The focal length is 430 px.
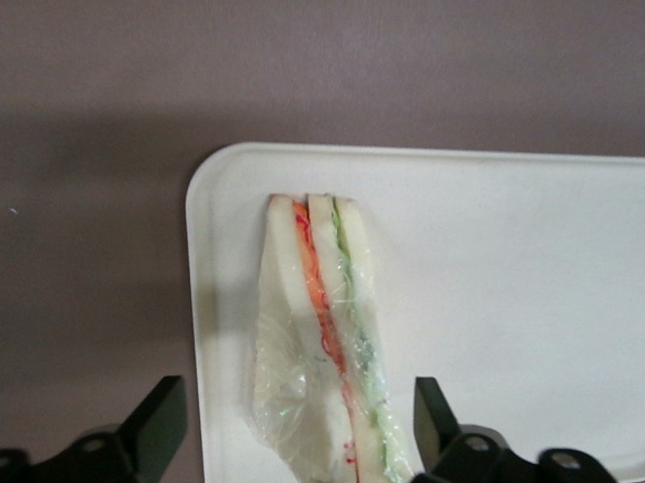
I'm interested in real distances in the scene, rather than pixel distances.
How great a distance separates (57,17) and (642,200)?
13.43 inches

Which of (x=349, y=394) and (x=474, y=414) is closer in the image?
(x=349, y=394)

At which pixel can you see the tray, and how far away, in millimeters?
[532,309], 286 millimeters

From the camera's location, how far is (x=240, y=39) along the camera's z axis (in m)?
0.208

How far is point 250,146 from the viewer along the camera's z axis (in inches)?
8.80

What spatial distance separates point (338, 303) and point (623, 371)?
25.8cm

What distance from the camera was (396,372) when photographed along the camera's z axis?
28.4 centimetres

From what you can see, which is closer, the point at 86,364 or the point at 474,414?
the point at 86,364

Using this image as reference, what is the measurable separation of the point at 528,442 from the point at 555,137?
233mm

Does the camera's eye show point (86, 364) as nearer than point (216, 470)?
Yes

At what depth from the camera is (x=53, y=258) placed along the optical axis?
0.229m

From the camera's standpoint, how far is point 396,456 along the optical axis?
17.9 centimetres

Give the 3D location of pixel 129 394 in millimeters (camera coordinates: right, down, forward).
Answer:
(-116, 93, 261)

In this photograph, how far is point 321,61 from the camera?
0.712 feet

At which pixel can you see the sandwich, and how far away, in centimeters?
(327,359), 19.6 centimeters

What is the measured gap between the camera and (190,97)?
21.3 cm

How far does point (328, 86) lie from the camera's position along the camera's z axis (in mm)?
221

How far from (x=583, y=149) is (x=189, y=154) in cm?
22.7

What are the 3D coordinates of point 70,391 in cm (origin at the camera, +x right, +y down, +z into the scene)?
(-14.8, 8.8, 25.5)
